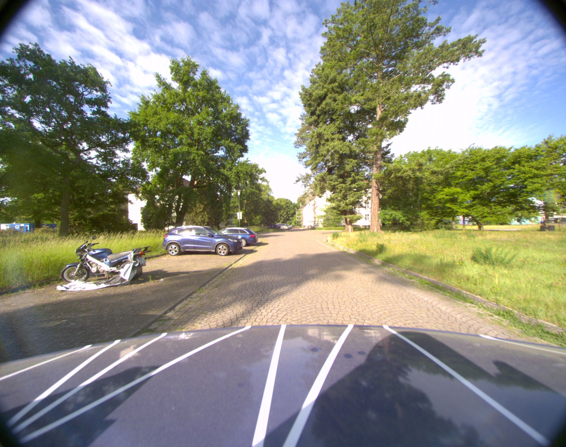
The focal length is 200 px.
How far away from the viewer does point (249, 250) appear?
556 inches

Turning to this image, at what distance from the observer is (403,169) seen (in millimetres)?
16040

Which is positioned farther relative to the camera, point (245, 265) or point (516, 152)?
point (516, 152)

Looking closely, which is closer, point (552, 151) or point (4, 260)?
point (4, 260)

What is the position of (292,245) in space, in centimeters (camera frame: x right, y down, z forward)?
(69, 160, 1615)

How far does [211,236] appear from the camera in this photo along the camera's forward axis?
10.6 meters

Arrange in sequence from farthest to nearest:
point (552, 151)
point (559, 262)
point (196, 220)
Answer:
point (196, 220)
point (552, 151)
point (559, 262)

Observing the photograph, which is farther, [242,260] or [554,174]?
[554,174]

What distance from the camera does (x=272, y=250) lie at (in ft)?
42.8

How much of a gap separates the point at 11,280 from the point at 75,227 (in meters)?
31.9

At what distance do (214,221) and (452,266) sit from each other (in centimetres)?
4776

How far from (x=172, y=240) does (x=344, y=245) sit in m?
10.8

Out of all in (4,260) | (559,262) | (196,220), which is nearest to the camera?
(4,260)

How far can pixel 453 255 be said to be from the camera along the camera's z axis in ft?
27.2

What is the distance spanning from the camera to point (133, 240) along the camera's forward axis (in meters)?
11.2

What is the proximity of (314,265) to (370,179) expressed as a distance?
19.5m

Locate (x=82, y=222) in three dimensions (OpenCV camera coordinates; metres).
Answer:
(-27.30, -0.44, 26.95)

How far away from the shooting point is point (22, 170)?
58.1 feet

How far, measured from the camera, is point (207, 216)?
1881 inches

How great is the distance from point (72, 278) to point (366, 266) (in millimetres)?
9407

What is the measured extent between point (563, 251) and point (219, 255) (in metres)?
15.4

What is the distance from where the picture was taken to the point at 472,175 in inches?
915

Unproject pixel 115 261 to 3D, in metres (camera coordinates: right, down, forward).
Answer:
(-4.51, 0.96, 5.32)
